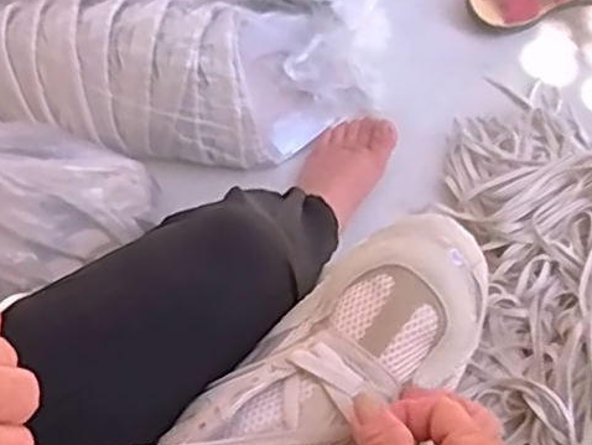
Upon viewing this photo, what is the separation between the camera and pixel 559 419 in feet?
2.381

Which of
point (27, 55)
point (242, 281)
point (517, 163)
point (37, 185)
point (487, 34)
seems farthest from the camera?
point (487, 34)

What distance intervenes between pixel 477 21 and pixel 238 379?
2.355 ft

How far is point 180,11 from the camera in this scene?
0.757m

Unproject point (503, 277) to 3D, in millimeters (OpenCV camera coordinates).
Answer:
(216, 57, 812)

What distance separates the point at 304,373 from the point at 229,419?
4.4 cm

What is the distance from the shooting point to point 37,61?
2.505ft

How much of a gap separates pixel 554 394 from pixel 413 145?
31.2 cm

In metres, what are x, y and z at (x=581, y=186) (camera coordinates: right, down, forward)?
(0.302, -0.038, 0.824)

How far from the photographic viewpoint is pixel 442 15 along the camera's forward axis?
970 mm

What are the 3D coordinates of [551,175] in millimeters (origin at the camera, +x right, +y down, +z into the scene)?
(273, -50, 833)

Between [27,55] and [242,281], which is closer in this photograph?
[242,281]

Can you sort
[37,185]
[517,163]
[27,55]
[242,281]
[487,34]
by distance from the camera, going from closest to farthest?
1. [242,281]
2. [37,185]
3. [27,55]
4. [517,163]
5. [487,34]

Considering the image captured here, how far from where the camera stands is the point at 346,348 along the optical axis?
39.9 centimetres

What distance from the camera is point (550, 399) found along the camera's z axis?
2.408 feet

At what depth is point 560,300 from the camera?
79.4 centimetres

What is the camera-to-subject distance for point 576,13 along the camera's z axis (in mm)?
1008

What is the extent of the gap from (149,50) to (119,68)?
0.035m

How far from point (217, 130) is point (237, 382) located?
452 mm

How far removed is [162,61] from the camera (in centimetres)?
75.3

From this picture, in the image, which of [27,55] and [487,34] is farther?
[487,34]

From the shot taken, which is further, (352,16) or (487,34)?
(487,34)

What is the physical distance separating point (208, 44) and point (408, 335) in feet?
1.500
